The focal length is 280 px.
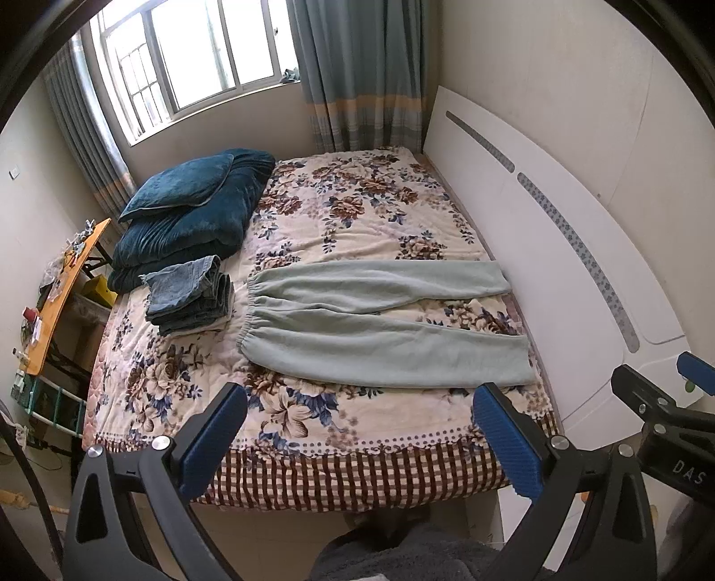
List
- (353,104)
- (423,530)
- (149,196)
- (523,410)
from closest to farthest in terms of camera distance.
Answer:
(423,530)
(523,410)
(149,196)
(353,104)

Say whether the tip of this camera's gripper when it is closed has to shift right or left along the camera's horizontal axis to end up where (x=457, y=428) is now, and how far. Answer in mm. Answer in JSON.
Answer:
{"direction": "right", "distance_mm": 263}

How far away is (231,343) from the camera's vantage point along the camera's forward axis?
839 mm

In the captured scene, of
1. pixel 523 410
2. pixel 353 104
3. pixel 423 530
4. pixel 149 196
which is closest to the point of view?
pixel 423 530

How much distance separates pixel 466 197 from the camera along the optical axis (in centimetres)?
116.2

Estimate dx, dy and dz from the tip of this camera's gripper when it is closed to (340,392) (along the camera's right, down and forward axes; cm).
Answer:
(-4.9, 21.5, 59.1)

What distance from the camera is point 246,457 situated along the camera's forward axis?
60.9 centimetres

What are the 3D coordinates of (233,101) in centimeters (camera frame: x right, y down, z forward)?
(-83.5, -133.9, 130.6)

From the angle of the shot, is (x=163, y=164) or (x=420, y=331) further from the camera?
(x=163, y=164)

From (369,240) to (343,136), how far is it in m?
1.021

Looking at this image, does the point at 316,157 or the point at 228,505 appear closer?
the point at 228,505

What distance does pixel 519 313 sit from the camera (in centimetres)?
83.8

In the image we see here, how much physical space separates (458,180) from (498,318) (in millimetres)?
785

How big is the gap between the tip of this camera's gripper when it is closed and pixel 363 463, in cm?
59.7

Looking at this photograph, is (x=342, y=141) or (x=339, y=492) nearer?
(x=339, y=492)

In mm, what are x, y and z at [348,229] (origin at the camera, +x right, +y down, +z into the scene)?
(-43, -302, 1108)

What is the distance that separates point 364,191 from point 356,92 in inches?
30.14

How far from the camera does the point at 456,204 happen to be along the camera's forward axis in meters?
1.195

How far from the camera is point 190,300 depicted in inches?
29.67

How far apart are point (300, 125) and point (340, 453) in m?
1.878

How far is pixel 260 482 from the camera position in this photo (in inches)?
22.13

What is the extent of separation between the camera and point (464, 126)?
107.0cm

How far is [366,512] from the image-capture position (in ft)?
2.731

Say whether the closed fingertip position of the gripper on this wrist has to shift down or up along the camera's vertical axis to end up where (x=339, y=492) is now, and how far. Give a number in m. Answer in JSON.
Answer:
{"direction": "down", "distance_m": 0.432}

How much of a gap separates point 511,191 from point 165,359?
56.53 inches

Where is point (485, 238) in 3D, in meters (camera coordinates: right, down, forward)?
(0.541, -0.270, 1.046)

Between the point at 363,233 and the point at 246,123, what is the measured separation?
4.234 ft
